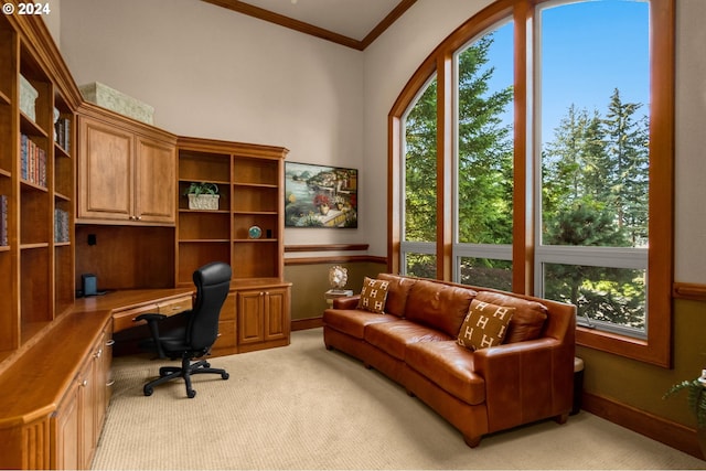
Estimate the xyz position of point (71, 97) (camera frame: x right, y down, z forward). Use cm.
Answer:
(-208, -102, 264)

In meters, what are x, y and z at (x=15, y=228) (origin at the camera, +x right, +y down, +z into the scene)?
(-1.63, -0.03, 1.73)

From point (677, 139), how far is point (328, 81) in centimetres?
420

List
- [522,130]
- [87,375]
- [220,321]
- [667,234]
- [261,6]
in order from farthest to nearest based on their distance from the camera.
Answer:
[261,6]
[220,321]
[522,130]
[667,234]
[87,375]

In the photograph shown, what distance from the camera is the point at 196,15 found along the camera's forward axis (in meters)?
4.32

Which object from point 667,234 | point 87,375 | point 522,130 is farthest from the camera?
point 522,130

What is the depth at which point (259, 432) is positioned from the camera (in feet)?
7.82

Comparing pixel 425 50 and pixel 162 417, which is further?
pixel 425 50

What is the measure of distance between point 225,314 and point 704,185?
409cm

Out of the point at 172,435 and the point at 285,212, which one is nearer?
the point at 172,435

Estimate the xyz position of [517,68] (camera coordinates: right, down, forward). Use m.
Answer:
(1.50, -1.51, 3.25)

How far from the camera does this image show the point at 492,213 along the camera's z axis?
145 inches

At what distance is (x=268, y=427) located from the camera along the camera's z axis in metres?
2.45

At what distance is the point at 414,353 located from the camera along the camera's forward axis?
9.04ft

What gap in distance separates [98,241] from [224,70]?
2493 mm

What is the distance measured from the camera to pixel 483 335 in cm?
263

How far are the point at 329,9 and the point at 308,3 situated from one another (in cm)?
29

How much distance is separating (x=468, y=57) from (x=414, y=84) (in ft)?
2.48

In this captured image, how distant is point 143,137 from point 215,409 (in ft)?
8.58

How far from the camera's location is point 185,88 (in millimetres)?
4277

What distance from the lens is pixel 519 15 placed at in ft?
10.6

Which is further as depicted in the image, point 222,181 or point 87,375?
point 222,181

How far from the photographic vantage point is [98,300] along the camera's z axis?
3143 mm
